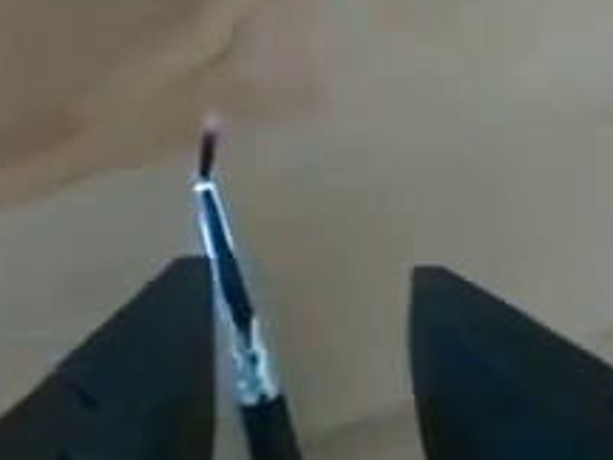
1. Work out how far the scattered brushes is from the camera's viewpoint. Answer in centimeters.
I don't see the scattered brushes anywhere in the frame.
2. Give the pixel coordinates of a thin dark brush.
(239, 330)
